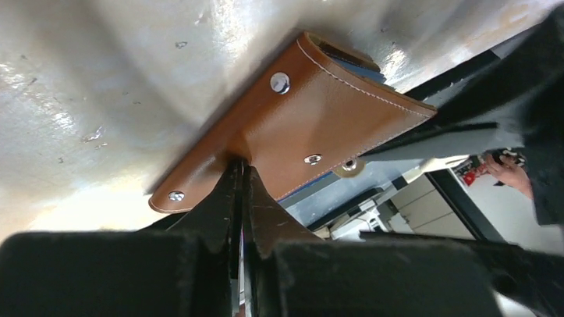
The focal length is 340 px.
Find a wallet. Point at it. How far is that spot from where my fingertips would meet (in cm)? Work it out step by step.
Where the fingertips would meet: pixel (240, 173), depth ≈ 14.9 cm
Wallet: pixel (313, 114), depth ≈ 12.1 cm
Ahead = object depth - fingertip depth = 12.1 - 14.9 = -2.8 cm
Right of the fingertips ≈ 2.6 cm
Down from the fingertips ≈ -2.5 cm
Distance = √(ahead² + right² + down²) = √((-2.8)² + 2.6² + (-2.5)²) = 4.6 cm
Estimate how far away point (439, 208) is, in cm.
427.6
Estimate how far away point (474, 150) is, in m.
0.165
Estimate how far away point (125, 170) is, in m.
0.126
